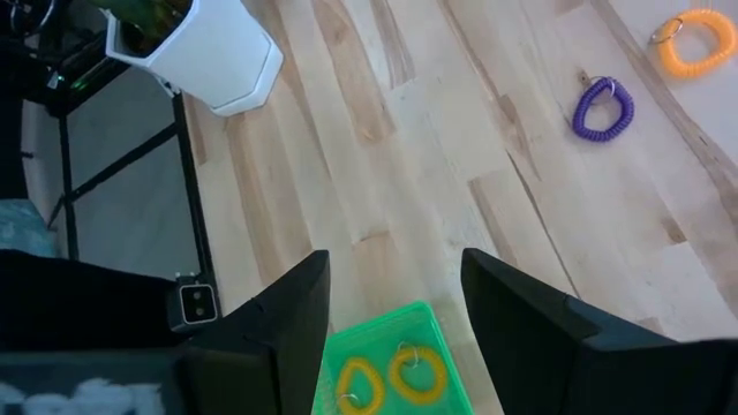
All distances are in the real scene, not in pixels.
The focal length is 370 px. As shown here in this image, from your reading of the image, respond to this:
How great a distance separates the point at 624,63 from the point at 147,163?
2014mm

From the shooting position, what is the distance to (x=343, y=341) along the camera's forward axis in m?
0.348

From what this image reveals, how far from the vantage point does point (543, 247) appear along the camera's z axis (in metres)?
0.318

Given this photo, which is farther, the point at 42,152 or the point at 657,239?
the point at 42,152

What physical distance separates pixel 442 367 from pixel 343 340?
0.092 m

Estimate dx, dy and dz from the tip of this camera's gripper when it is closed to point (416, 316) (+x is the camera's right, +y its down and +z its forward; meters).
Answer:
(0.034, 0.079, 0.221)

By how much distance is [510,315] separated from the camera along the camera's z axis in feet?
0.258

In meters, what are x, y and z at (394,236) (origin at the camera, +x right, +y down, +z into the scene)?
(0.028, 0.031, 0.374)

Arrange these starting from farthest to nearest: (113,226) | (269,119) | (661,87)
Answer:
1. (113,226)
2. (269,119)
3. (661,87)

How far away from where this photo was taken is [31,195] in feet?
7.303

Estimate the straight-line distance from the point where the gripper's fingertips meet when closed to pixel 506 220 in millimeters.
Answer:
252

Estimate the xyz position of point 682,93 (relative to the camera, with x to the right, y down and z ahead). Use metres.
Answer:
(0.252, -0.089, 0.296)

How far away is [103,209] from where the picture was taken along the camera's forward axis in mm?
1929

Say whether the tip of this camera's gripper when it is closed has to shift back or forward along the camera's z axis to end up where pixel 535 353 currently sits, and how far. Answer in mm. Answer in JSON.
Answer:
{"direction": "back", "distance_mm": 40}

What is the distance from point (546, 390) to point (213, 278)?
1.481 feet

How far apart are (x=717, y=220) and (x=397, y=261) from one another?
0.252m

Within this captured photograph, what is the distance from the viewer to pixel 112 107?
6.764 feet

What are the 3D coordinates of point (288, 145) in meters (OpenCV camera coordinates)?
(-0.093, -0.072, 0.449)

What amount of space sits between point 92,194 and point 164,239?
65.5 centimetres

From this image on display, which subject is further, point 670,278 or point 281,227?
point 281,227

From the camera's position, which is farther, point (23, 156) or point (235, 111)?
point (23, 156)

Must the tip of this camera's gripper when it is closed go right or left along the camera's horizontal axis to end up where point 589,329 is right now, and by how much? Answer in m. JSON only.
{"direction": "right", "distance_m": 0.026}

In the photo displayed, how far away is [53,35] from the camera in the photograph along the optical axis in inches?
93.07

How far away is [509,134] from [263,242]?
0.290 m

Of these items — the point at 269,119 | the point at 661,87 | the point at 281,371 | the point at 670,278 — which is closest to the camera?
the point at 281,371

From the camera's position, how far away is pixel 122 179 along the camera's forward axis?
190.7 cm

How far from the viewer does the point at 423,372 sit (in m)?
0.338
